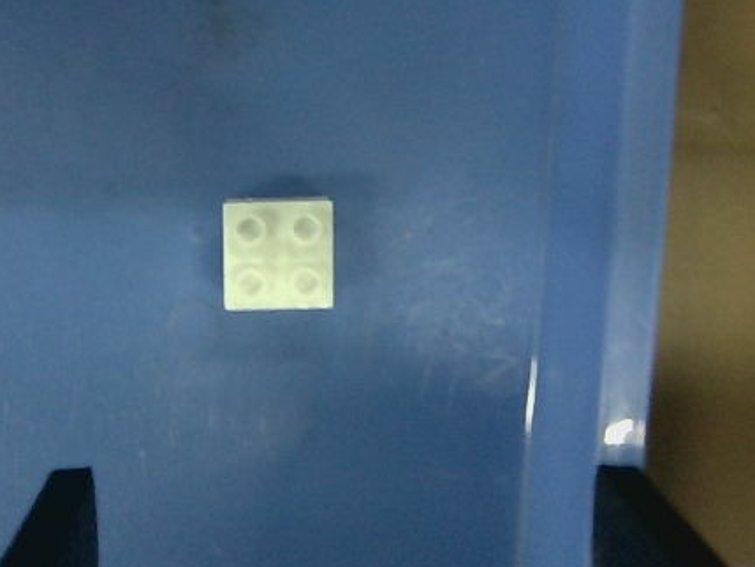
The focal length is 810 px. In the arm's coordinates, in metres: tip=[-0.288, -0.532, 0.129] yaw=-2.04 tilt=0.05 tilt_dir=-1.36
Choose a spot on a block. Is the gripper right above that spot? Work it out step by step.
Block: pixel (277, 238)
Where the gripper would land: (302, 312)
Offset right in the picture ≈ -0.010 m
Offset up in the picture ≈ 0.031 m
Picture right, in the arm's axes = (cos(yaw), sin(yaw)) = (cos(-2.04), sin(-2.04)) = (-0.452, -0.892)
Picture up, in the arm's axes = (-sin(yaw), cos(yaw)) = (0.892, -0.452)
Move = offset right × picture right + offset up × picture up = -0.010 × (-0.452, -0.892) + 0.031 × (0.892, -0.452) = (0.032, -0.005) m
New position = tip + move = (-0.288, -0.532) + (0.032, -0.005) = (-0.256, -0.537) m
Length of the move = √(0.032² + (-0.005)²) = 0.032 m
Lined up (within 0.02 m)? 0.032 ≥ 0.02, so no
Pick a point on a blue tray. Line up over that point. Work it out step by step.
Blue tray: pixel (46, 9)
Where the gripper would land: (302, 312)
Offset right in the picture ≈ -0.090 m
Offset up in the picture ≈ 0.111 m
Picture right, in the arm's axes = (cos(yaw), sin(yaw)) = (cos(-2.04), sin(-2.04)) = (-0.452, -0.892)
Picture up, in the arm's axes = (-sin(yaw), cos(yaw)) = (0.892, -0.452)
Move = offset right × picture right + offset up × picture up = -0.090 × (-0.452, -0.892) + 0.111 × (0.892, -0.452) = (0.140, 0.030) m
New position = tip + move = (-0.288, -0.532) + (0.140, 0.030) = (-0.148, -0.502) m
Length of the move = √(0.140² + 0.030²) = 0.143 m
Lined up to begin with (within 0.02 m)? 0.143 ≥ 0.02, so no
